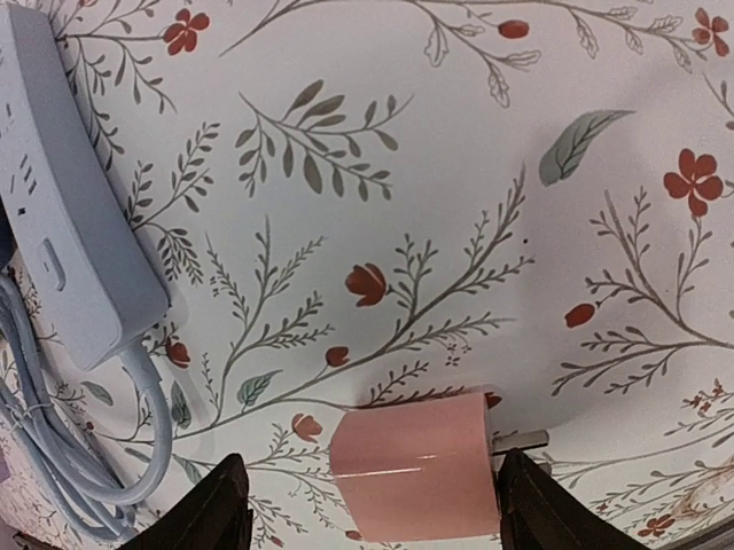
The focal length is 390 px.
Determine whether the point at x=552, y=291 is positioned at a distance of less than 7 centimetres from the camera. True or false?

false

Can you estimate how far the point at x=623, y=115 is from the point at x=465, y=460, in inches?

3.8 inches

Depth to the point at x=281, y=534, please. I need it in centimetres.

14.7 centimetres

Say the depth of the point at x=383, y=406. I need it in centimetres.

11.7 centimetres

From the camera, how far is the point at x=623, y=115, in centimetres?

8.1 centimetres

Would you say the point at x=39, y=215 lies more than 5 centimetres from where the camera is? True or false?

true

